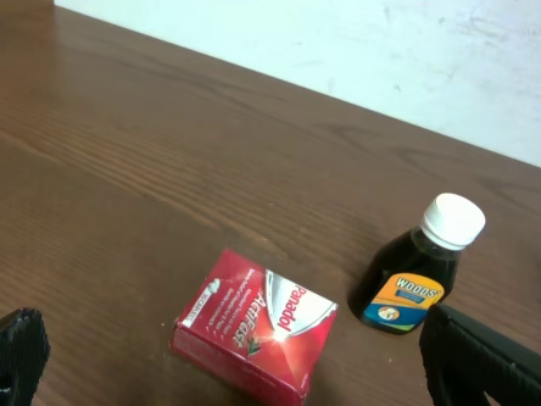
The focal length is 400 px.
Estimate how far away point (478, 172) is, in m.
0.505
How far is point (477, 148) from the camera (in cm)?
56.1
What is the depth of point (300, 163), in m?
0.445
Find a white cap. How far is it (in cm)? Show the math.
Pixel: (453, 221)
Edge pixels: (429, 206), (475, 237)
Size in pixels = √((475 − 429)² + (237 − 206)²) = 55 px
Actual size ≈ 3.1 cm
Distance from the camera = focal length × actual size ÷ size in pixels = 400 × 3.1 ÷ 55 = 22.5 cm
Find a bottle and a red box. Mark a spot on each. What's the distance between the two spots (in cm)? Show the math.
Bottle: pixel (407, 283), depth ≈ 26.0 cm
Red box: pixel (252, 324), depth ≈ 24.0 cm
Difference in the image plane ≈ 10.6 cm
Depth difference = 26.0 − 24.0 = 2.0 cm
Distance = √(difference in the image plane² + depth difference²) = √(10.6² + 2.0²) = 10.8 cm
